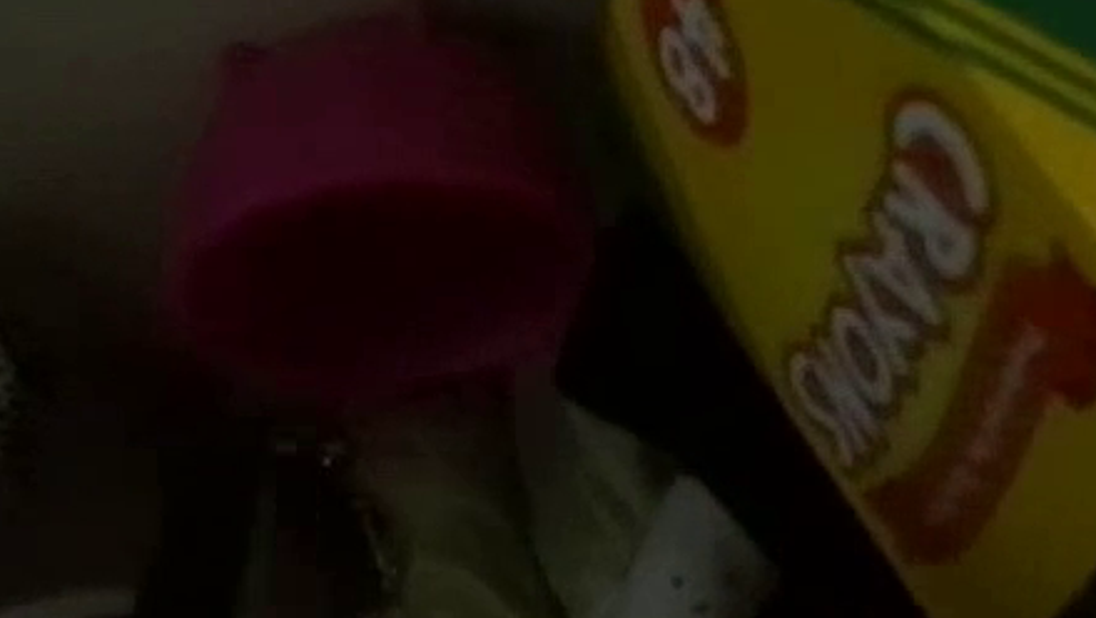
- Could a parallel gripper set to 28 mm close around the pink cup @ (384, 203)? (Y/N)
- N
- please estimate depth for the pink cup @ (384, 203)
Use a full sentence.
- From where the picture was taken, the pink cup @ (384, 203) is about 246 mm away.
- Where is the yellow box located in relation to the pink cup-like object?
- The yellow box is next to the pink cup-like object, on its right.
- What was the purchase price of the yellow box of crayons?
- The photo cannot show that.
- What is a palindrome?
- A palindrome is a word or phrase that reads the same forwards and backwards, such as "level".
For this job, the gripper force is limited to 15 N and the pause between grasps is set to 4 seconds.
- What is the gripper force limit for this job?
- 15 N
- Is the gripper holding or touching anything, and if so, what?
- Unclear; the scene is too dark to tell.
